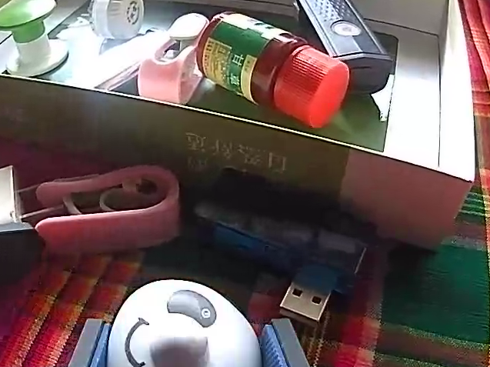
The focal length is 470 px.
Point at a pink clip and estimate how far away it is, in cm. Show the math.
Location: (124, 208)
Edge pixels: (96, 175), (107, 252)
Span in pixels = √((107 - 96)² + (252 - 175)²) = 78 px
Actual span ≈ 2.5 cm
Distance = focal length · actual span / span in pixels = 470 · 2.5 / 78 = 15.1 cm
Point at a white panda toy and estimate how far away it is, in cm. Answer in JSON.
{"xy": [184, 365], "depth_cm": 10.1}
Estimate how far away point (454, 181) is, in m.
0.116
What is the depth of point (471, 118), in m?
0.128
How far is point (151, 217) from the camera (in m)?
0.142
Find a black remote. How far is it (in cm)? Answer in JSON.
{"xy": [329, 21], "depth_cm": 18.9}
